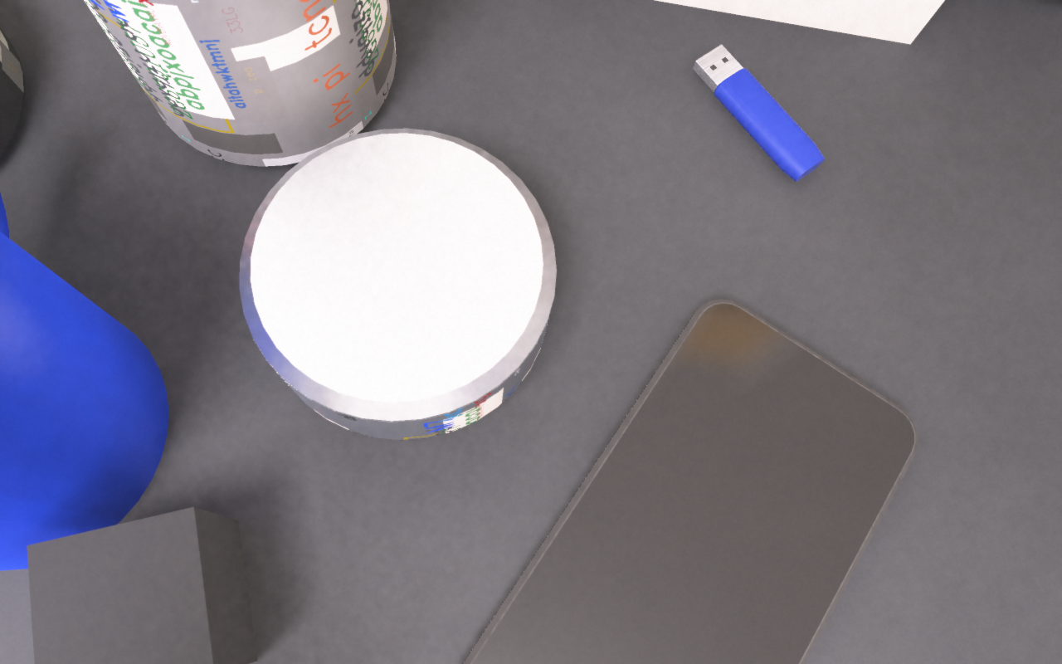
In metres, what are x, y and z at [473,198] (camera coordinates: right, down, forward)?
(-0.016, -0.036, 0.225)

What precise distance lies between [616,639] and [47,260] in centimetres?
20.0

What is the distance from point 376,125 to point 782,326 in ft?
0.479

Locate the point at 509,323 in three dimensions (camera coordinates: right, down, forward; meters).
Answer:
(-0.006, -0.002, 0.215)

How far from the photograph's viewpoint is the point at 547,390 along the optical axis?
0.808 ft

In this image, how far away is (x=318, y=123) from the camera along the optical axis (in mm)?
243

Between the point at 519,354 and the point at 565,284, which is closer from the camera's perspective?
the point at 519,354

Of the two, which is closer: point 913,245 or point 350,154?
point 350,154

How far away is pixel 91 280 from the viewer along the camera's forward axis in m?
0.248

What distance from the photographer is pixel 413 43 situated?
28.1cm

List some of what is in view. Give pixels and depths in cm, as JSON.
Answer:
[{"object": "can", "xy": [399, 282], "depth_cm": 21.7}]

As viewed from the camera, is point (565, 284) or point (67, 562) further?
point (565, 284)

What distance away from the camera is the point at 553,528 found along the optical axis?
22.7 centimetres

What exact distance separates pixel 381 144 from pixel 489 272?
0.048m

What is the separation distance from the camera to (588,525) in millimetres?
227

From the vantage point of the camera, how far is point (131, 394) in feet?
0.695

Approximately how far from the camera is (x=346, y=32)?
22.1 centimetres

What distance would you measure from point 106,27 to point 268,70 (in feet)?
0.136
